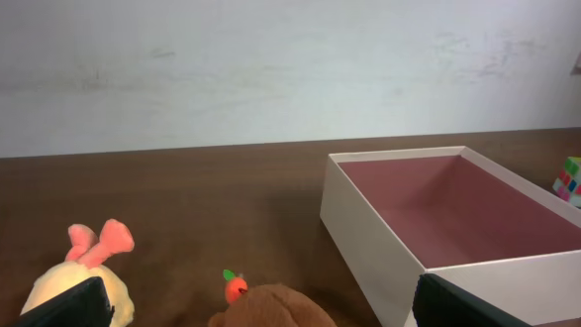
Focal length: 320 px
> Up-down offset from the TCP line to the brown plush located at (x=274, y=323), per the wrist camera?
down 86 millimeters
> If I wanted my jaws lined up with the brown plush located at (x=274, y=323), how far would I slide sideways?
right 6 millimeters
> please estimate depth for the brown plush located at (x=274, y=323)
188 millimeters
